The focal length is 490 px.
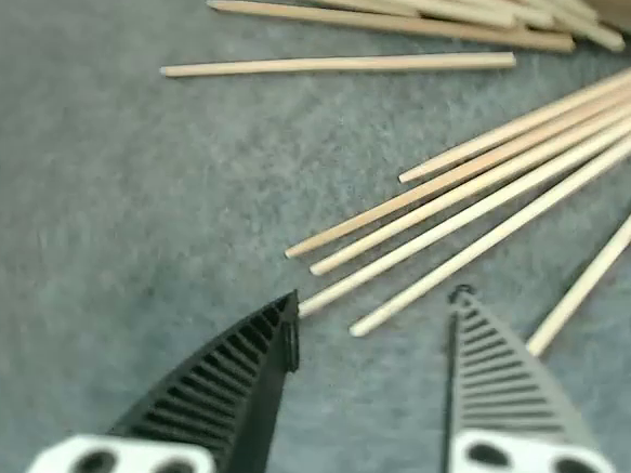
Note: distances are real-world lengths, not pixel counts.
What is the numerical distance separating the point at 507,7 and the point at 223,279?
197 millimetres

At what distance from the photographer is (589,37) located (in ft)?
0.666

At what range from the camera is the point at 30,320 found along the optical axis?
1.143ft

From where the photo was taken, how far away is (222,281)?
0.278 m

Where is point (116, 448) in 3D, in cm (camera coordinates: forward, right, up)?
(7.4, -3.0, -3.2)

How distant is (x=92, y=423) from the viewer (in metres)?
0.319

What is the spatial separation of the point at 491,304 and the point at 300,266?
96 mm

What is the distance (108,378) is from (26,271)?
0.107 meters

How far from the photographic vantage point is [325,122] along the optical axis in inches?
10.03

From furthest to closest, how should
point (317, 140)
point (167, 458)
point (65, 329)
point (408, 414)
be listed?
point (65, 329)
point (317, 140)
point (408, 414)
point (167, 458)

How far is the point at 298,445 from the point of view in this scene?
255 mm

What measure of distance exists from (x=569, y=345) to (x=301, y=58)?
19.0 centimetres

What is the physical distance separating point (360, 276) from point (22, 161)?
0.911ft

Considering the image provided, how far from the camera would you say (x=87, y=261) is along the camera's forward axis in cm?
32.7

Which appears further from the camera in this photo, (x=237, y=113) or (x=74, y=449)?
(x=237, y=113)

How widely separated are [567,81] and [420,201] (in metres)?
0.079

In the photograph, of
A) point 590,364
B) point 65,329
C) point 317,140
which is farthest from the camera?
point 65,329

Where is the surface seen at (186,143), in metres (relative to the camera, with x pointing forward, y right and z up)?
(0.294, -0.078, 0.056)

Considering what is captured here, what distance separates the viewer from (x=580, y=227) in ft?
0.660

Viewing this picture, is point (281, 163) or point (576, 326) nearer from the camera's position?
point (576, 326)

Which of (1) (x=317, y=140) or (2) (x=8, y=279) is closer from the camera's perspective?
(1) (x=317, y=140)

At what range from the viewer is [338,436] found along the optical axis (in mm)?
245

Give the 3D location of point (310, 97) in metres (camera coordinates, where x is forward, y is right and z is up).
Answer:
(0.259, -0.003, 0.074)
